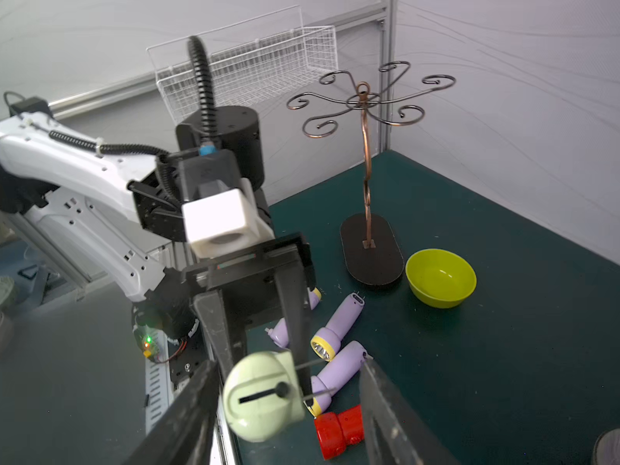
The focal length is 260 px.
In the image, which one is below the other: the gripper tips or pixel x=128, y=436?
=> Pixel x=128, y=436
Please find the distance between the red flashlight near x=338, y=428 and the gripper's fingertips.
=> About 13.3 in
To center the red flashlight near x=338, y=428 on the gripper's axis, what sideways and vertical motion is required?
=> Right 2.8 in, down 11.8 in
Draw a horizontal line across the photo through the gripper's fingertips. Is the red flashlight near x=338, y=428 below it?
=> Yes
